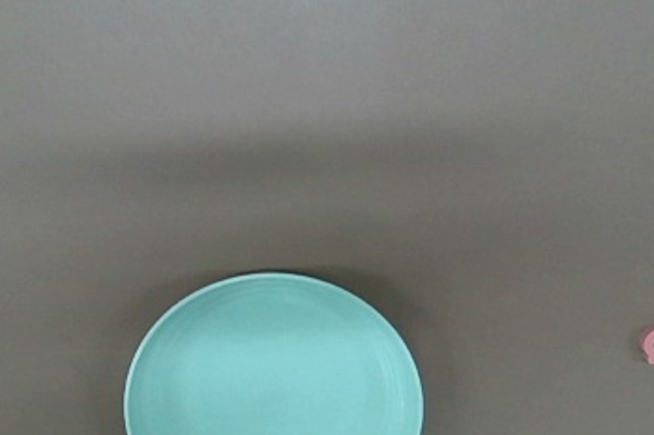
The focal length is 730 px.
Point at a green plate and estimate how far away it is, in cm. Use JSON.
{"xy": [272, 390], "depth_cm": 50.2}
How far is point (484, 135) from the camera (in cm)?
45.8
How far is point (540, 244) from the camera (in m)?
0.476
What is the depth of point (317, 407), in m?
0.504
